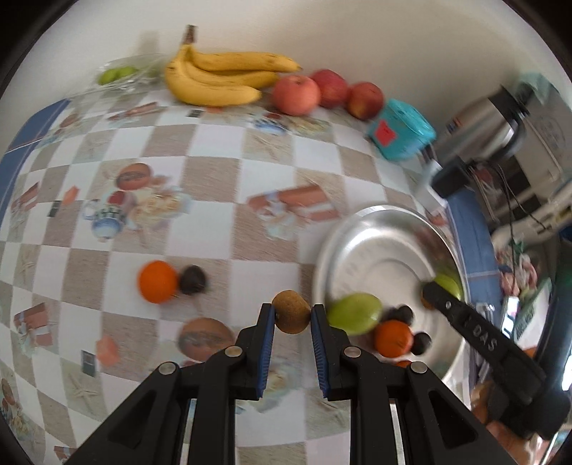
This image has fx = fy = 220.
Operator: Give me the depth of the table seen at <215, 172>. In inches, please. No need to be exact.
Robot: 9
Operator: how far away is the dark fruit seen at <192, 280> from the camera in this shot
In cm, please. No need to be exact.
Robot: 17
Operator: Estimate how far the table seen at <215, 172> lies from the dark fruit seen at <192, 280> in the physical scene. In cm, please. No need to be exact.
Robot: 13
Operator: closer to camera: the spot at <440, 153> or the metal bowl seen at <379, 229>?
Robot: metal bowl seen at <379, 229>
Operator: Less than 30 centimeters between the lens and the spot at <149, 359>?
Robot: yes
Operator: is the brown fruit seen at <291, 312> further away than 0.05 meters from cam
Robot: yes
